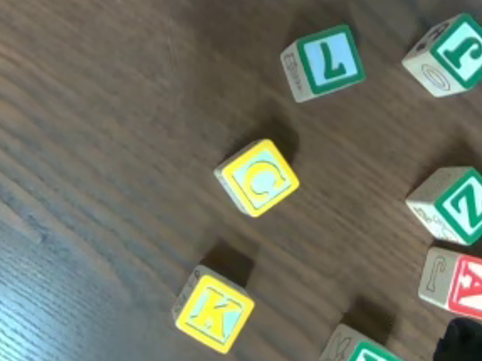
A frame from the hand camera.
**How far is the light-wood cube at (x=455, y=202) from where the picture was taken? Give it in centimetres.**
Estimated at 28.1 cm.

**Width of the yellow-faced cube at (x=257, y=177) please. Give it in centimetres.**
About 3.2 cm.

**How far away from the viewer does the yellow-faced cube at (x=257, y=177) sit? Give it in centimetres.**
Somewhere near 27.5 cm.

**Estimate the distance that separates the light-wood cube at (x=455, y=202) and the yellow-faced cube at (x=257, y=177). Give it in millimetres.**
~105 mm

